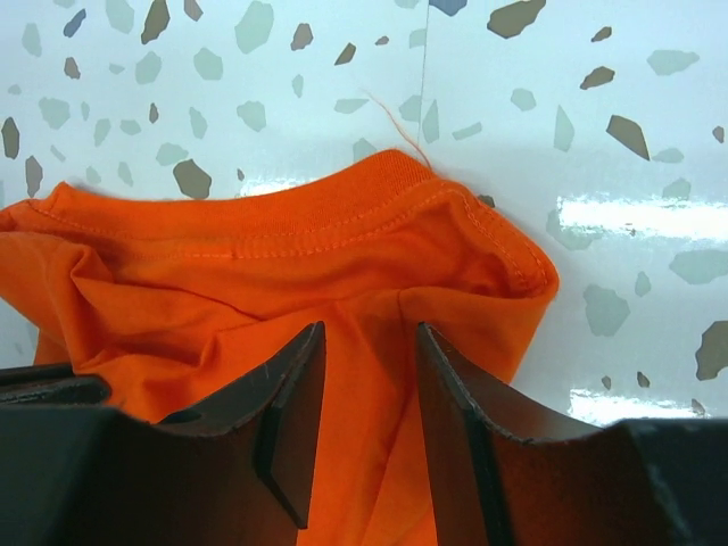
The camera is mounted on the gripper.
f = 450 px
* **range the surface at 421,372 to the surface at 250,92 (millimetres):** 137
* **range the surface at 421,313 to the surface at 63,30 (millimetres):** 215
* **range the surface at 339,237 to the surface at 639,221 (millimetres):** 108
* **camera-to-surface at 63,30 distance (millimetres):** 209
* **distance camera to the surface at 421,372 (millimetres):** 128
* **the surface at 339,237 distance to camera (millimetres):** 178
* **the surface at 250,92 distance from lens (millimetres):** 187
